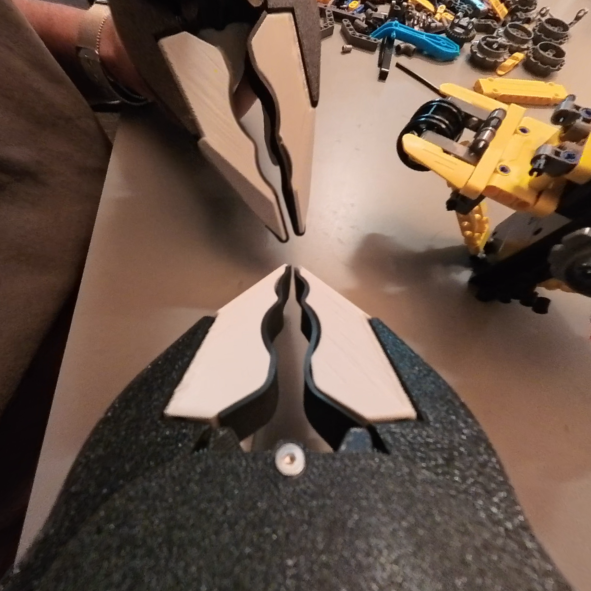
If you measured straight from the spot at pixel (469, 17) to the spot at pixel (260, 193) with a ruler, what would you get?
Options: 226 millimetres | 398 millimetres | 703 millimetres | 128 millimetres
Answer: 398 millimetres
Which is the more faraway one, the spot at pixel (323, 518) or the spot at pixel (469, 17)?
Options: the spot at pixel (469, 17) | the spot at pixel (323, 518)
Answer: the spot at pixel (469, 17)
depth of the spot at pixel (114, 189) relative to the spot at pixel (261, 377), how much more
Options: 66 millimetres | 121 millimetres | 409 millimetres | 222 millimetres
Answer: 121 millimetres
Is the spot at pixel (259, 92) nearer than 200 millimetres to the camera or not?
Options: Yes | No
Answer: Yes
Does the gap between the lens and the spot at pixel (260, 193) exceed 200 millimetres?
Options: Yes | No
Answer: No
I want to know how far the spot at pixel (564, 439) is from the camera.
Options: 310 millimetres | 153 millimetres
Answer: 153 millimetres
